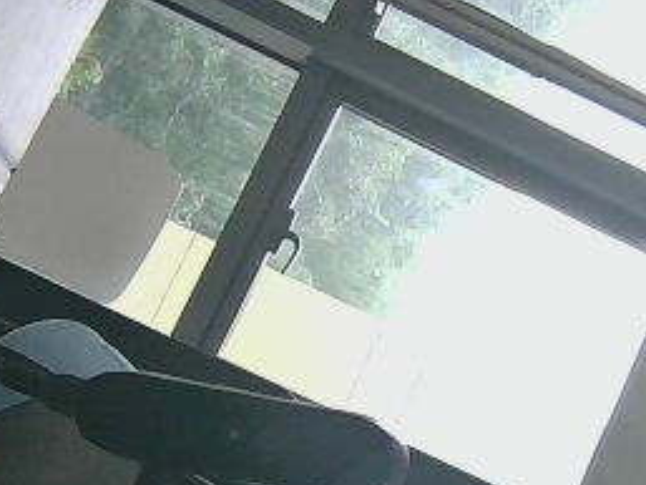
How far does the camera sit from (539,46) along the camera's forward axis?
137.2 centimetres

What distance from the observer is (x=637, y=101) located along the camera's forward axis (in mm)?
1362

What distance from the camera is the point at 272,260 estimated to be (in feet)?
9.449

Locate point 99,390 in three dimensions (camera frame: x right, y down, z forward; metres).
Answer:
(-0.062, 0.041, 0.331)

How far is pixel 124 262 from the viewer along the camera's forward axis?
98.28 inches

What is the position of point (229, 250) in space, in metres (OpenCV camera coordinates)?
(-0.221, 0.020, 2.864)

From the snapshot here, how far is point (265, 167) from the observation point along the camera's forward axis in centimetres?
290.1

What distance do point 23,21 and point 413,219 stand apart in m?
1.762

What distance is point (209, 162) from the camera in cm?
293.3

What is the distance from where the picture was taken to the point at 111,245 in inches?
98.03

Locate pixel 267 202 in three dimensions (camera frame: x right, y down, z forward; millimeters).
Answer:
(-131, -95, 2885)

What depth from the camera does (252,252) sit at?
9.384 ft

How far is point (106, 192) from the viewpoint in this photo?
98.01 inches
